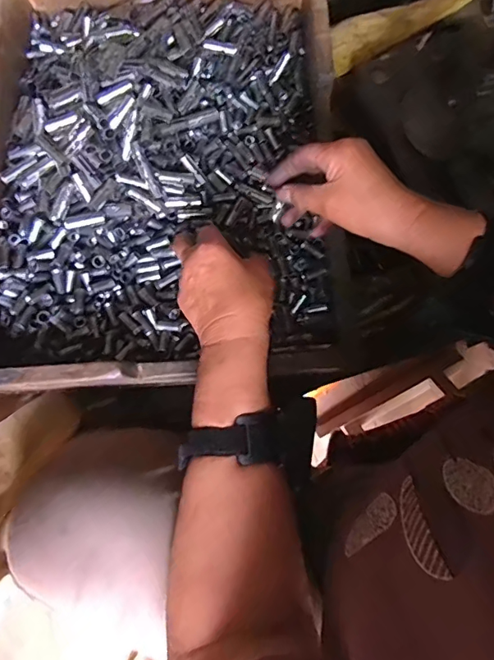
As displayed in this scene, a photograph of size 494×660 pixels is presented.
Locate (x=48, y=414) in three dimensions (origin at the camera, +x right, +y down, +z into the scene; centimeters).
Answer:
(-21.0, 8.7, 52.1)

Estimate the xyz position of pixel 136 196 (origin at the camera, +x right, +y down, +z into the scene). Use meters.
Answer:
(-0.112, -0.136, 0.478)

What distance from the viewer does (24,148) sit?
18.38 inches

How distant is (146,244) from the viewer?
19.51 inches

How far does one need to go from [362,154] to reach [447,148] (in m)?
0.148

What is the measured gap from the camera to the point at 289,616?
0.344m

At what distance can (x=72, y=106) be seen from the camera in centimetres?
45.6

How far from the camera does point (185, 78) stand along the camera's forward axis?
0.491m

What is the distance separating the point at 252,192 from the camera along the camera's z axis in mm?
502

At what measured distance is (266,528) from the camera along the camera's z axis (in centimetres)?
36.0

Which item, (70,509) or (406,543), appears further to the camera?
(70,509)

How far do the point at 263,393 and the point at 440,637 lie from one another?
182mm

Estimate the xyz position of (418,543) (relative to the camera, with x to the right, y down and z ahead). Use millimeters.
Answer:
(106, 130, 305)

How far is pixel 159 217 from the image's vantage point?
50.7 centimetres

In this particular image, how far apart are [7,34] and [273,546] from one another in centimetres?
53.6

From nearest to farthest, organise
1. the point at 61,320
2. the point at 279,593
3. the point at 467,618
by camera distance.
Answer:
the point at 467,618, the point at 279,593, the point at 61,320

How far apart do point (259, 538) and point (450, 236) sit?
268 millimetres

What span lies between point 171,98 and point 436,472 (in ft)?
1.405

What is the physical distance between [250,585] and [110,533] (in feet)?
0.362

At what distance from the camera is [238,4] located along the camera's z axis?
503mm

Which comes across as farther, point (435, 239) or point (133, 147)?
point (133, 147)

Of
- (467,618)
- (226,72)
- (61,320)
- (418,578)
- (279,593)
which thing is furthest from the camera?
(226,72)
